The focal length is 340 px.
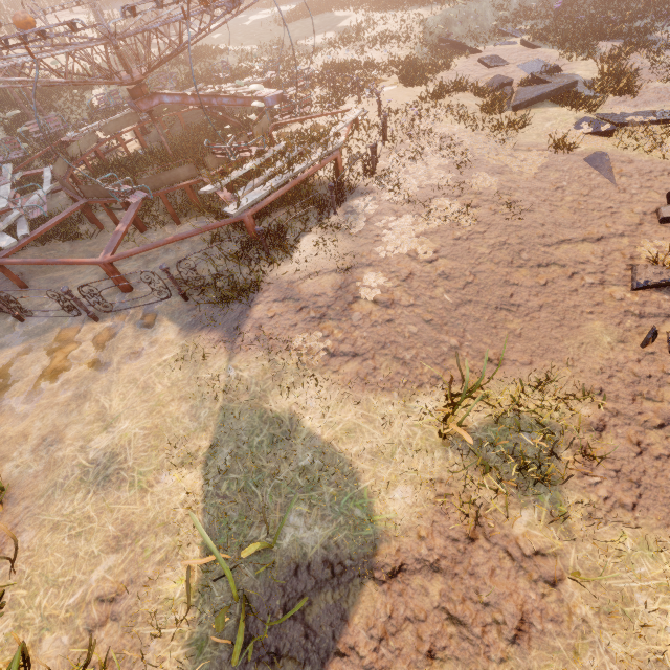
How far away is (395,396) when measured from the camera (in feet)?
16.5

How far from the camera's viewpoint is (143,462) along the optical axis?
486cm

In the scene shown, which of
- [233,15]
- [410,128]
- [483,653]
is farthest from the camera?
[410,128]

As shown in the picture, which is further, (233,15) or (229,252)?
(233,15)

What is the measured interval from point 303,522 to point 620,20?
22.5m

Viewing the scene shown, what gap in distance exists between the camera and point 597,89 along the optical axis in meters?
10.6

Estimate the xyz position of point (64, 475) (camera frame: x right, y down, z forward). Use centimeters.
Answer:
(-397, 207, 491)

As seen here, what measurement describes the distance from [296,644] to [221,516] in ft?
5.19

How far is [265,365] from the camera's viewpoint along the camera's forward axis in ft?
18.3

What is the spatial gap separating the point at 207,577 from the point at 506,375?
4.79 m

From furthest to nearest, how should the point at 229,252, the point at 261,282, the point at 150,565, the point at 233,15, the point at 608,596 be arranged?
the point at 233,15
the point at 229,252
the point at 261,282
the point at 150,565
the point at 608,596

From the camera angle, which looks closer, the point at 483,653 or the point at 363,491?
the point at 483,653

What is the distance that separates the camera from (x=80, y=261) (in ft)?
23.6

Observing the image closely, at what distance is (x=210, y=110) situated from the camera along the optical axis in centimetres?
1140

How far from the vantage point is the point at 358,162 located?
9445 mm

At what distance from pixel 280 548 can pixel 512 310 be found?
5.14 meters

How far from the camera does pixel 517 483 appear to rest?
4.11 metres

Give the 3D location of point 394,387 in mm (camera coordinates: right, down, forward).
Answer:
(901, 805, 5102)

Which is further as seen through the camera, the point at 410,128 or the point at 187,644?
the point at 410,128

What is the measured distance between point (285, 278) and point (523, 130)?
8.81 m

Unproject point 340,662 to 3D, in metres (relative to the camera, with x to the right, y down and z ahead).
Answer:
(0.06, 3.16, 3.24)

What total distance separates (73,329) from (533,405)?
349 inches

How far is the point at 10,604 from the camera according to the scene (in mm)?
3977
